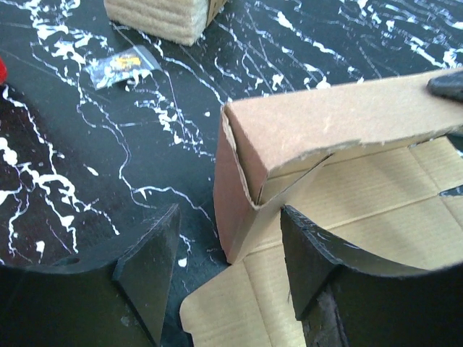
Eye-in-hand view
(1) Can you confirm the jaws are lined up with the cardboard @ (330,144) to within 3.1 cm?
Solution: No
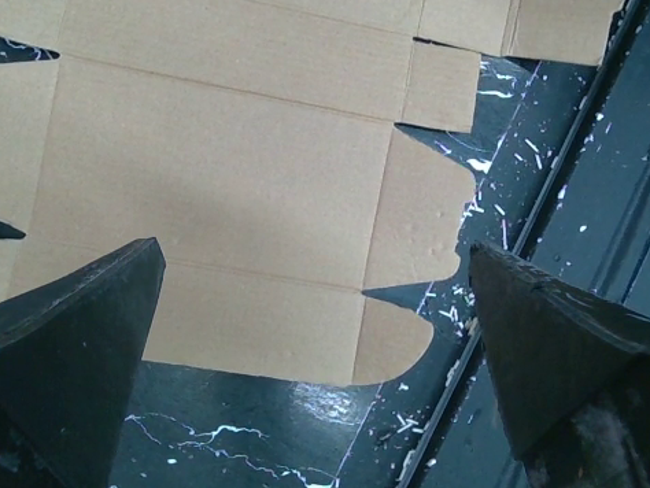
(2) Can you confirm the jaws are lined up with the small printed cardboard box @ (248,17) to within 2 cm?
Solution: No
